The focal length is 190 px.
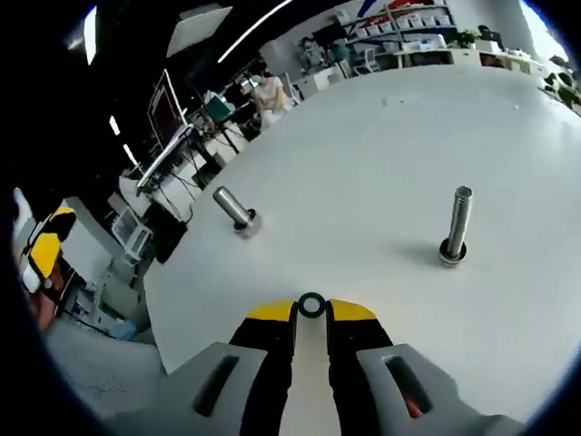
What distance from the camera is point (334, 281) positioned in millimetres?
136

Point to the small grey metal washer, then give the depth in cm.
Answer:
(311, 305), 12.6 cm

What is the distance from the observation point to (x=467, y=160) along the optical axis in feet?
0.47

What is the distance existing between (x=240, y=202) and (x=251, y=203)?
0.04 meters

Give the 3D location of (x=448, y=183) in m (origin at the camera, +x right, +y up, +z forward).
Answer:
(0.129, 0.029, 0.140)

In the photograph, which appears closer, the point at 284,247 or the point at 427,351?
the point at 427,351

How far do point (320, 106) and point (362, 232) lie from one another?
1.702ft

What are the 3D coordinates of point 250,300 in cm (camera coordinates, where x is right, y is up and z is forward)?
(-5.3, -7.9, 15.9)

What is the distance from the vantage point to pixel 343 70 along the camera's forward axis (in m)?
3.01

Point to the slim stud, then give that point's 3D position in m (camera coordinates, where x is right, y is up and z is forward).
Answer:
(457,227), at (0.077, -0.006, 0.076)

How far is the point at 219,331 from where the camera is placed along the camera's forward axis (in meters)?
0.15

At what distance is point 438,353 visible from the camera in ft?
0.22

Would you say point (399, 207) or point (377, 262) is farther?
point (399, 207)

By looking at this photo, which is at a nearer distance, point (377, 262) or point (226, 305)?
point (377, 262)

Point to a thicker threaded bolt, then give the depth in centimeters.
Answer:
(233,209), 20.6 centimeters

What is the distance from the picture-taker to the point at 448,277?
94 mm

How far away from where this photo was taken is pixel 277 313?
8.5 centimetres

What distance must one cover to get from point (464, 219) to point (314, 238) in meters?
0.13

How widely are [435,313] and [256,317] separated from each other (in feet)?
0.33

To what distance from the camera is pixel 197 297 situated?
19.8 cm
